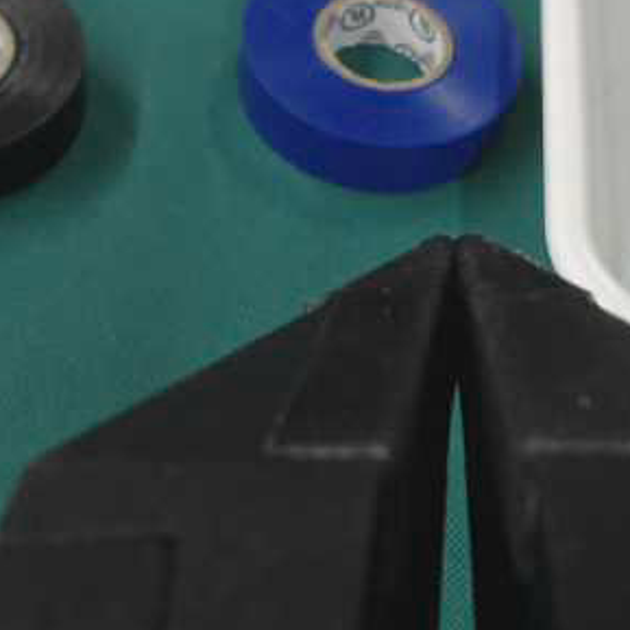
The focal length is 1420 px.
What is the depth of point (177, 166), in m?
0.360
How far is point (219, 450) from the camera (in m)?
0.084
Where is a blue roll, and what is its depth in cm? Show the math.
Pixel: (400, 125)
Edge pixels: (243, 54), (519, 82)
Size in the image = sqrt((519 - 243)^2 + (82 - 54)^2) = 277 px
Physical size: about 7.3 cm
Distance = focal length * physical size / size in the image = 1420 * 7.3 / 277 = 37.4 cm
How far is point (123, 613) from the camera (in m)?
0.069
